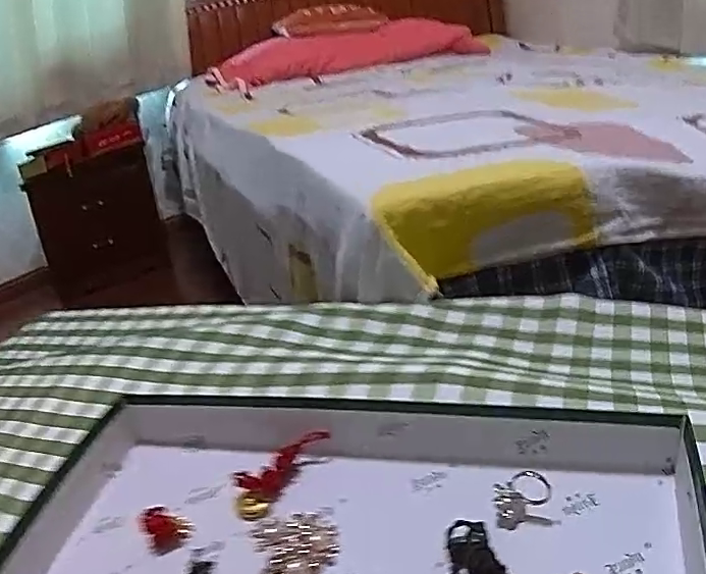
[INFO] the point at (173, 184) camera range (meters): 2.41
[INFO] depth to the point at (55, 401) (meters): 0.46
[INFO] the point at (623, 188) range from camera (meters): 0.59
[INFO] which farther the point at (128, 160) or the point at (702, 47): point at (128, 160)
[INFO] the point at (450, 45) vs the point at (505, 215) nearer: point at (505, 215)
